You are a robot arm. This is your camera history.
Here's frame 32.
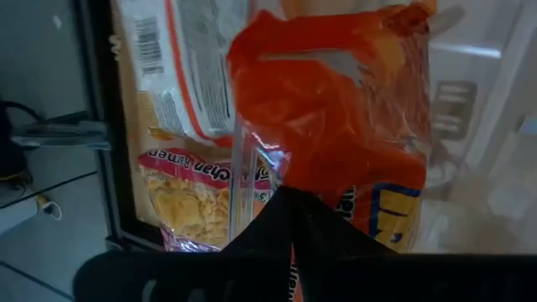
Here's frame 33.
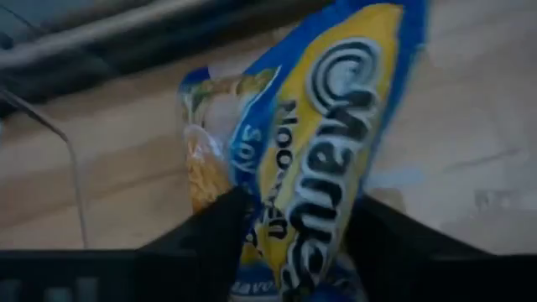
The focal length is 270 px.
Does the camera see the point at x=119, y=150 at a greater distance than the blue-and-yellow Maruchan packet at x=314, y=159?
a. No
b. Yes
b. Yes
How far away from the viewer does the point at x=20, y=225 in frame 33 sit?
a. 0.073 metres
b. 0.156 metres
b. 0.156 metres
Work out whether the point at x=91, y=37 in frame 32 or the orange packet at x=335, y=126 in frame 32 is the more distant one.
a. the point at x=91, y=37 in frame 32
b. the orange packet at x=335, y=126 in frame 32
a. the point at x=91, y=37 in frame 32
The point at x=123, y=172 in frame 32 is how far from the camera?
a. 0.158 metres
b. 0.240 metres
b. 0.240 metres
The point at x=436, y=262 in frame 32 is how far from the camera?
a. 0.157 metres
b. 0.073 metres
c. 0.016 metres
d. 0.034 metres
d. 0.034 metres
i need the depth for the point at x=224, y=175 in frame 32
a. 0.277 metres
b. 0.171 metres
b. 0.171 metres
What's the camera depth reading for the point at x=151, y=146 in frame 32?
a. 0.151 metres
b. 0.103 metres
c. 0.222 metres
c. 0.222 metres
